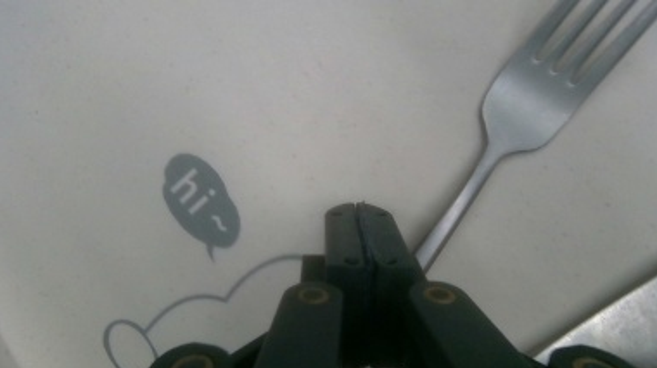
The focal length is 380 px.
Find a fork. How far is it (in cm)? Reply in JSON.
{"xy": [547, 82], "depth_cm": 11.0}
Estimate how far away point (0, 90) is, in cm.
12.1
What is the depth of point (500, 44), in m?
0.11
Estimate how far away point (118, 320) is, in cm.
11.7
